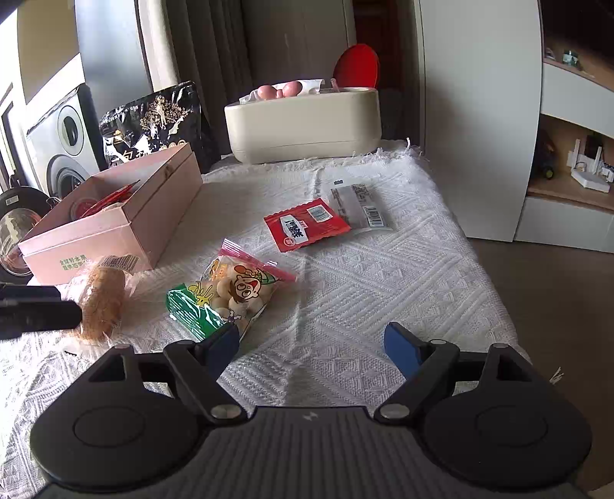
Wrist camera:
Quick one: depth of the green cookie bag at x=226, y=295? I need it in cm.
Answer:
About 17.9 cm.
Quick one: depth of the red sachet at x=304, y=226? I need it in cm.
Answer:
About 25.0 cm.
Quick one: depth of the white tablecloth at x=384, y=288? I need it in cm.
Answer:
About 19.1 cm.
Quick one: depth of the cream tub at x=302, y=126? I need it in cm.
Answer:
About 38.3 cm.
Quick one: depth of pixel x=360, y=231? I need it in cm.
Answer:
About 24.5 cm.
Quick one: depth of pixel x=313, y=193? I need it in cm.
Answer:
About 31.8 cm.
